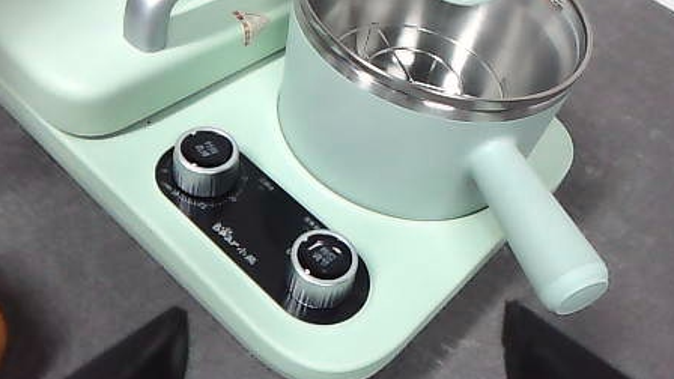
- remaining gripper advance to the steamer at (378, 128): 206 millimeters
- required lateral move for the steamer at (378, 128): right
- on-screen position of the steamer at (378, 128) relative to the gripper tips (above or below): above
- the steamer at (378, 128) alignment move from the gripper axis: 16 millimeters to the right, 30 millimeters down
